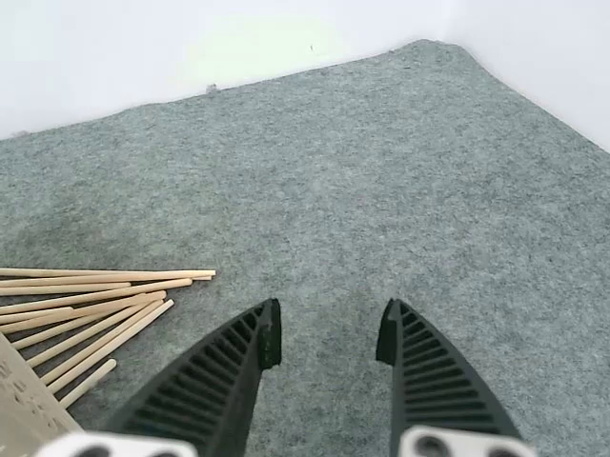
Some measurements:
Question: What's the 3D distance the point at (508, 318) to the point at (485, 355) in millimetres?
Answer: 32

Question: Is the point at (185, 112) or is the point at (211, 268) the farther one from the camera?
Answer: point at (185, 112)

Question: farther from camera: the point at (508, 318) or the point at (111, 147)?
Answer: point at (111, 147)

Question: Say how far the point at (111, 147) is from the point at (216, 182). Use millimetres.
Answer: 106

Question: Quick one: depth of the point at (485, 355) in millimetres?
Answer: 262

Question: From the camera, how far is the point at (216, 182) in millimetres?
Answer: 355

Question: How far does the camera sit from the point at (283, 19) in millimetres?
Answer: 470

